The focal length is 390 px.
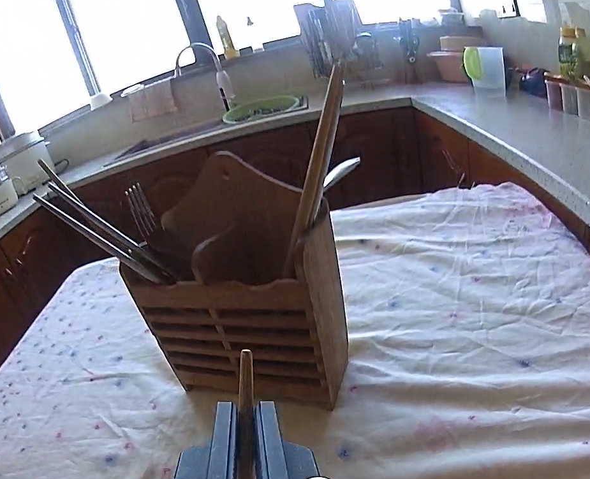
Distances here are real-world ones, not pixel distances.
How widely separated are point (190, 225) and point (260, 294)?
4.00 inches

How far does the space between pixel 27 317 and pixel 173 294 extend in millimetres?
1242

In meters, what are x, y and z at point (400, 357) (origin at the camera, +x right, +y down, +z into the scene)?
(0.091, 0.095, 0.312)

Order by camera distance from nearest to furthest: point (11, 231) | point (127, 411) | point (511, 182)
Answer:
point (127, 411), point (511, 182), point (11, 231)

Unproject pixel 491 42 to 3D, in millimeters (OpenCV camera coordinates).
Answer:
(918, -940, 1488)

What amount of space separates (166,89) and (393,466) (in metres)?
1.862

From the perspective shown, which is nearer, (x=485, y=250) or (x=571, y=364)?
(x=571, y=364)

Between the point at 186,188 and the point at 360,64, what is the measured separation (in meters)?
0.873

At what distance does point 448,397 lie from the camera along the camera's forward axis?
0.264 m

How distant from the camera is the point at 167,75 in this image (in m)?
1.850

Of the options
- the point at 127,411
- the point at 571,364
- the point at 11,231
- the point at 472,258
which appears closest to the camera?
the point at 571,364

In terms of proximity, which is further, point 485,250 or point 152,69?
point 152,69

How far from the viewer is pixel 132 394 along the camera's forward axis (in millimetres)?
331

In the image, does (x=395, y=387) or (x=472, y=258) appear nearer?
(x=395, y=387)

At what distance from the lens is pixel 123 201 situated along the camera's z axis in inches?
55.46

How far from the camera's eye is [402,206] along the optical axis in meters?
0.560

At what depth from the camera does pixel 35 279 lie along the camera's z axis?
1233 millimetres

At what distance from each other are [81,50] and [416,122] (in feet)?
5.845

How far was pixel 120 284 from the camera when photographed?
553 mm

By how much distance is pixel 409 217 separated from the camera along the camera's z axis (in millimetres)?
527

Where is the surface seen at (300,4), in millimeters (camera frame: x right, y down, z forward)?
(60, -1027, 1486)

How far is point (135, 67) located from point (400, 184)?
4.945 feet

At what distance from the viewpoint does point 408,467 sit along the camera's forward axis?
0.220m
